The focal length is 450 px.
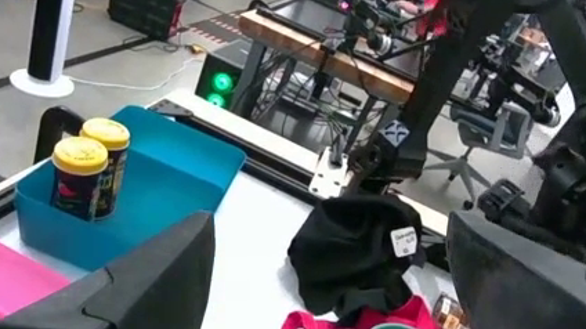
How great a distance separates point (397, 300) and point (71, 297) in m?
0.535

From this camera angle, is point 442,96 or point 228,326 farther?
point 442,96

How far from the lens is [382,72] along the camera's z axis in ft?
5.612

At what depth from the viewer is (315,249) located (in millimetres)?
572

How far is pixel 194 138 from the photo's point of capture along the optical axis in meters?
0.667

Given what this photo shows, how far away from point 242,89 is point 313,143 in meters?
0.703

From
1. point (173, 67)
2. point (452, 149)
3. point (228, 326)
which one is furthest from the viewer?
point (452, 149)

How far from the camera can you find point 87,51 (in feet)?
9.541

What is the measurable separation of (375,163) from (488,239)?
1.923 ft

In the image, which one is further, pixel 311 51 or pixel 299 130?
pixel 299 130

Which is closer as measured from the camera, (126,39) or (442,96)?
(442,96)

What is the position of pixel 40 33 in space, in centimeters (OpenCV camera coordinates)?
(-125.1, -64.8, 219.6)

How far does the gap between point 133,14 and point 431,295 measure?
3.483 metres

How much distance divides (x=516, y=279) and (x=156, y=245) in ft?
0.215

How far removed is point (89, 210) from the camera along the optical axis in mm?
455

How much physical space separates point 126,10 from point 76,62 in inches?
38.45

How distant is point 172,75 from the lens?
10.114ft

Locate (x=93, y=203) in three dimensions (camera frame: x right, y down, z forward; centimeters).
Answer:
(-20.4, 4.0, 45.7)

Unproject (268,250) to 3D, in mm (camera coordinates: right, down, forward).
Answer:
(-32, 114, 595)

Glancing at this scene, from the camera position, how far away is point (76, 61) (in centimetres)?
273.5

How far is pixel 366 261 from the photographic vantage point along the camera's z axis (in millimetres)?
577

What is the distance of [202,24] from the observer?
433.8 cm

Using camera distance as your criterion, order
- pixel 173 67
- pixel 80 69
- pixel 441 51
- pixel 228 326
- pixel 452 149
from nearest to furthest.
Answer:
pixel 228 326
pixel 441 51
pixel 80 69
pixel 173 67
pixel 452 149
